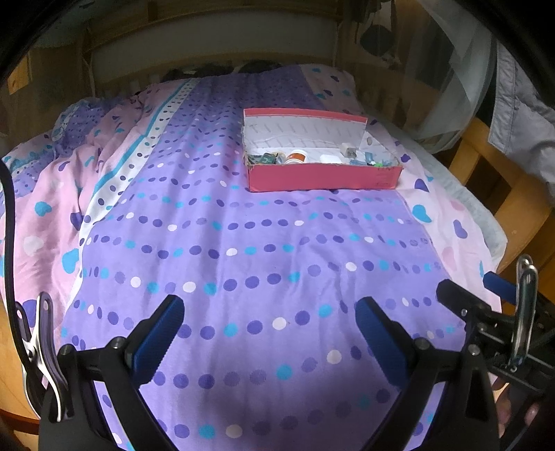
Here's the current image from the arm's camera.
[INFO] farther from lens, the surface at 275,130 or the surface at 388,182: the surface at 275,130
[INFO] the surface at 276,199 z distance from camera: 30.4 cm
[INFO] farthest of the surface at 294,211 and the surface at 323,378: the surface at 294,211
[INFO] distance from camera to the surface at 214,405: 11.9 cm
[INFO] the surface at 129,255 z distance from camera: 19.5 cm
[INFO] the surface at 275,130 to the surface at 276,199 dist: 20.1 cm
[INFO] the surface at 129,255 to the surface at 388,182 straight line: 41.3 cm
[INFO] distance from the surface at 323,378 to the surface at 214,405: 8.5 cm
